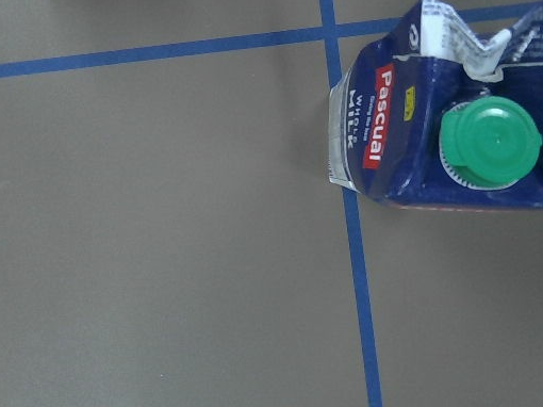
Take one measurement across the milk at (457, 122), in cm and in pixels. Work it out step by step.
True size ≈ 6.7 cm
Edges: (456, 208), (459, 15)
Size in pixels = √((459 - 456)² + (208 - 15)²) = 193 px
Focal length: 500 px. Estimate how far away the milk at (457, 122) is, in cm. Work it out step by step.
Distance = focal length × true size / size in pixels = 500 × 6.7 / 193 = 17.4 cm
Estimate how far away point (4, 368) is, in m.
0.36
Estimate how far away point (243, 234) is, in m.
0.36
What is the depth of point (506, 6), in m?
0.37
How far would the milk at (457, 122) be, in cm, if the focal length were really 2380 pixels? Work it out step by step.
Distance = focal length × true size / size in pixels = 2380 × 6.7 / 193 = 82.6 cm
